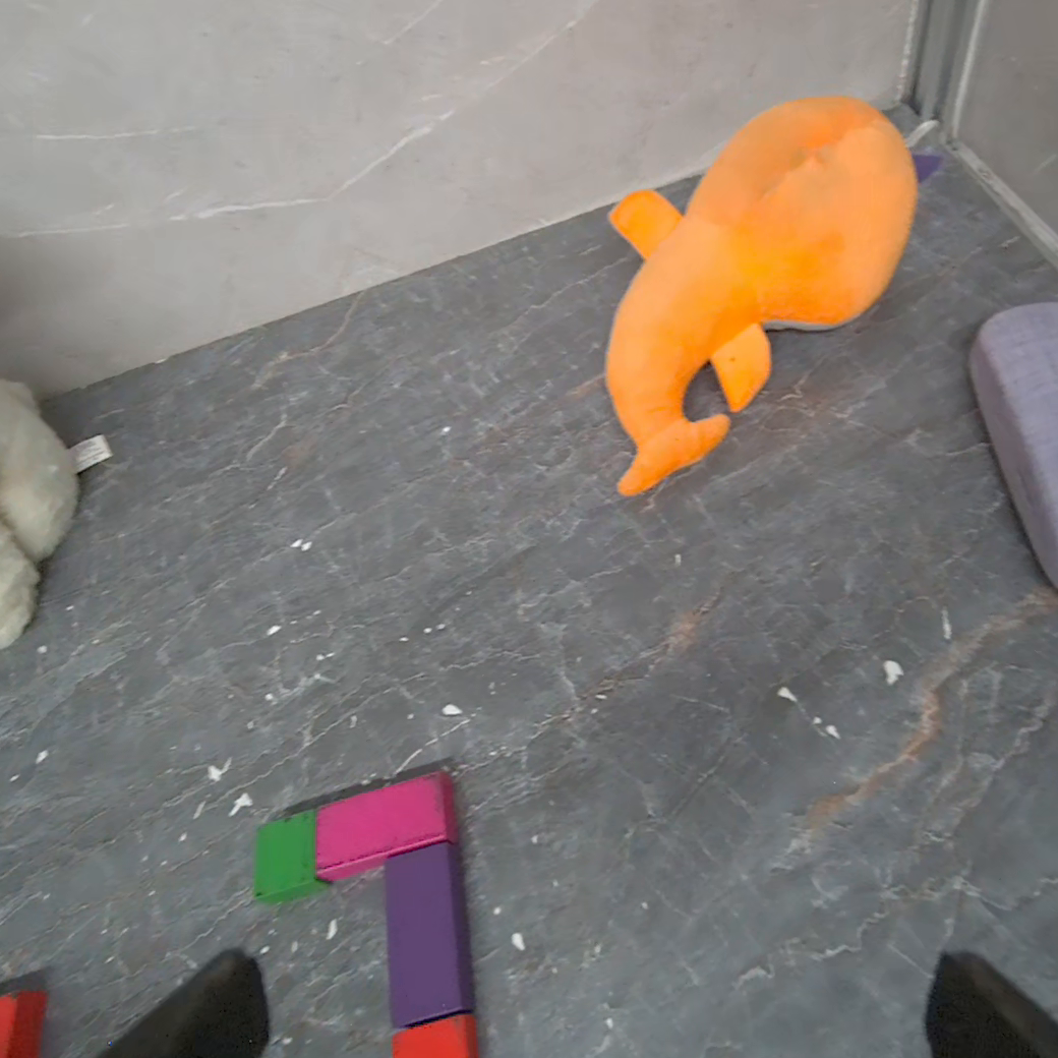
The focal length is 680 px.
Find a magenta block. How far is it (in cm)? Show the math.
Location: (389, 821)
Edge pixels: (317, 846), (453, 805)
Span in pixels = sqrt((453 - 317)^2 + (846 - 805)^2) = 142 px
True span ≈ 6.3 cm
Depth = focal length * true span / span in pixels = 680 * 6.3 / 142 = 30.2 cm
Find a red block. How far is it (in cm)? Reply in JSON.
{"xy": [435, 1054], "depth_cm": 25.6}
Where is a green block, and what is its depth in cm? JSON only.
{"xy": [287, 841], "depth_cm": 30.5}
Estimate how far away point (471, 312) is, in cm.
47.2
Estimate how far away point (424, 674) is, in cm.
34.8
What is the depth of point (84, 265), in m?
0.472
